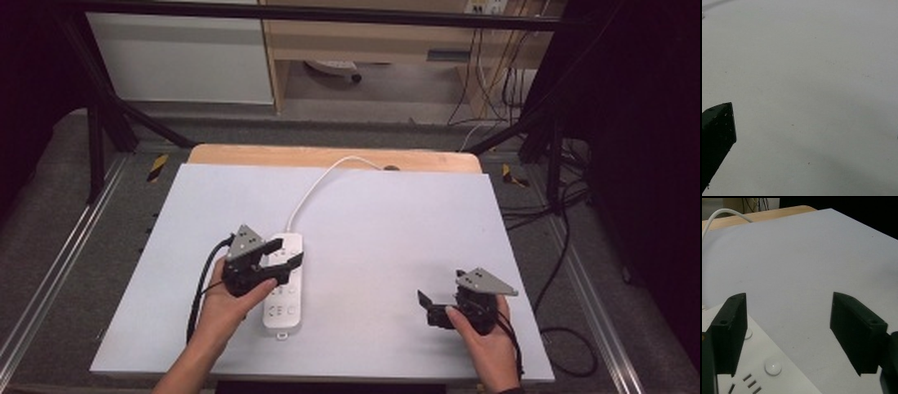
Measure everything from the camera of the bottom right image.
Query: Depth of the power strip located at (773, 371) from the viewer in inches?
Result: It's roughly 5.7 inches from the lens.
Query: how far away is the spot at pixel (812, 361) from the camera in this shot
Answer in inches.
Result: That's 7.7 inches.
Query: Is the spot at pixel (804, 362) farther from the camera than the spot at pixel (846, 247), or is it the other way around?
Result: The spot at pixel (846, 247) is the more distant one.
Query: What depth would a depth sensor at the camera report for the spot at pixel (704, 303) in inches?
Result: That's 8.3 inches.
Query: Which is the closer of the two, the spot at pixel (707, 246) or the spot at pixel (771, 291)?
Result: The spot at pixel (771, 291) is closer.
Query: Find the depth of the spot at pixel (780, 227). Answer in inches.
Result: That's 16.1 inches.
